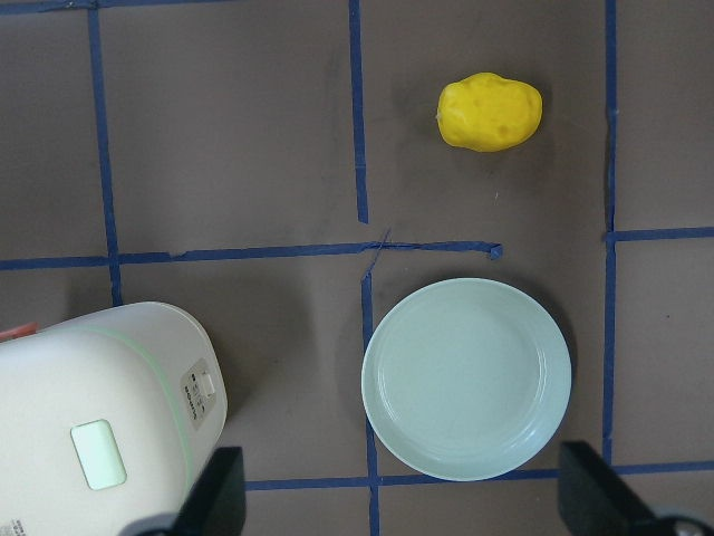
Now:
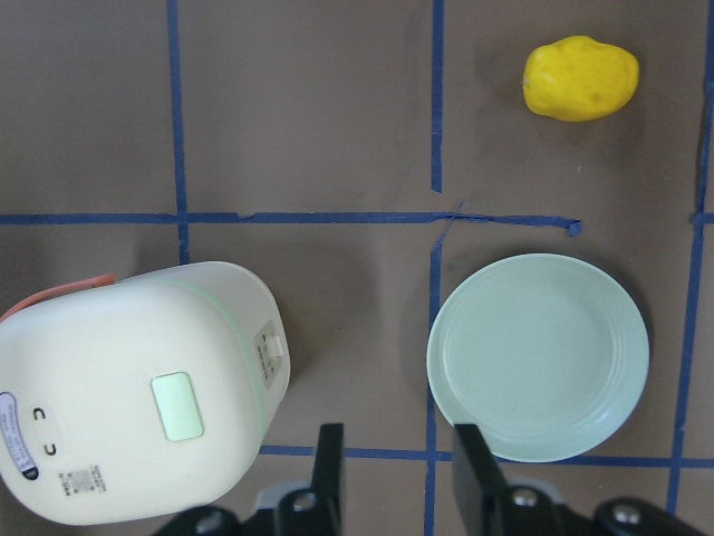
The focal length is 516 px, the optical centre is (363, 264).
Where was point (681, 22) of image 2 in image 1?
[580, 57]
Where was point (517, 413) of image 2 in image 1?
[453, 433]
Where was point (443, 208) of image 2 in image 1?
[371, 238]
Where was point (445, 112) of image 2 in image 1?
[367, 146]
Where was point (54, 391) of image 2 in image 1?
out of view
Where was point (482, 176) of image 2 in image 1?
[406, 207]
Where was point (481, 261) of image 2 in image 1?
[410, 288]
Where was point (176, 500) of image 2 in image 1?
out of view
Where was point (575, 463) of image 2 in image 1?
[511, 479]
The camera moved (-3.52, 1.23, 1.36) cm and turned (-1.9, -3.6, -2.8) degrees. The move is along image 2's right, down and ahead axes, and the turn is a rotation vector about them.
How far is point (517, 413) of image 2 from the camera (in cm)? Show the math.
In image 1: (453, 433)
Lens distortion: small
With the camera's turn undone = (453, 433) rotated by (1.9, 3.6, 2.8) degrees = (478, 421)
Parallax in x = 478 − 517 = -39 px
Pixels from centre = 478 − 363 = 115 px
Depth = (focal length × move right − pixels from centre × move ahead) / parallax = (516 × (-3.52) − 115 × 1.36) / (-39) = (-1816.32 − 156.4) / (-39) = -1972.72 / (-39) = 50.6 cm
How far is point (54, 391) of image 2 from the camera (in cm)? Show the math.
In image 1: out of view, so can't triangulate
Estimated depth ≈ 33.1 cm
